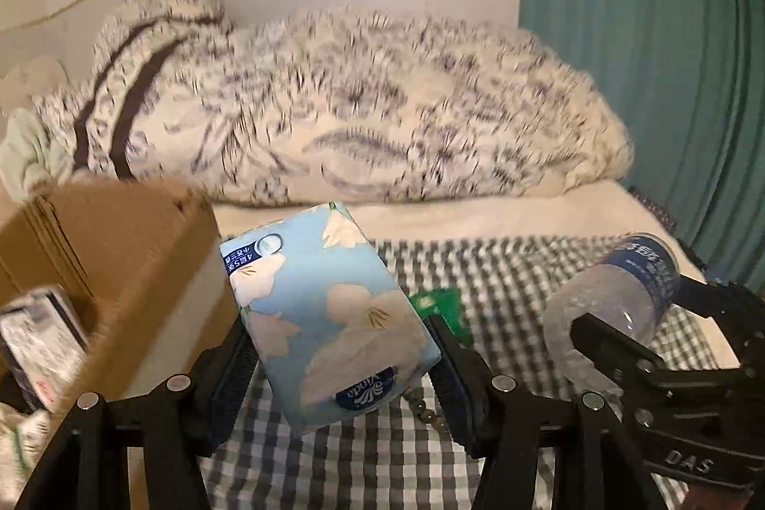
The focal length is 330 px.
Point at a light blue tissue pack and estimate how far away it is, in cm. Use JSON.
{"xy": [339, 338], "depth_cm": 9.3}
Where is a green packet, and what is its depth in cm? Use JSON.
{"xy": [446, 302], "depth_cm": 29.7}
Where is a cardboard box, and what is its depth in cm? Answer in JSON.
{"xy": [132, 252], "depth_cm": 25.1}
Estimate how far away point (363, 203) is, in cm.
45.7
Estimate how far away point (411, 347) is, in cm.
9.2
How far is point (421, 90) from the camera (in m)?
0.451
